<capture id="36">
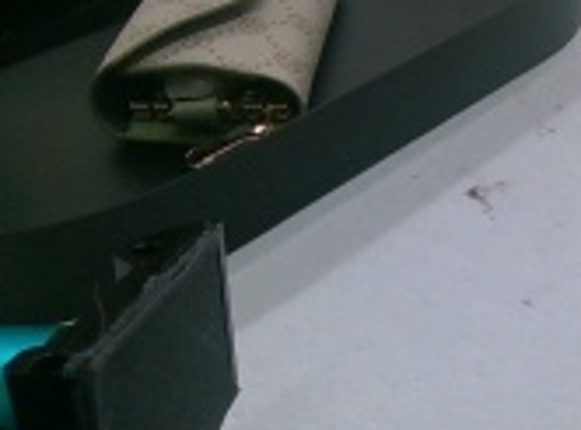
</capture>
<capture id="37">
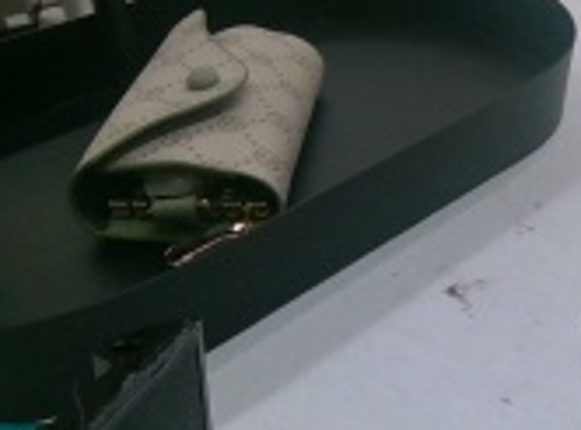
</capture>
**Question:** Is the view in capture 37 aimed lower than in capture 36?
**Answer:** No.

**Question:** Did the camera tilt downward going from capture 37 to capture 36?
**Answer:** Yes.

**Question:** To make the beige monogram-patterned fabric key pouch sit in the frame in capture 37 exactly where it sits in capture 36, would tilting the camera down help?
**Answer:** Yes.

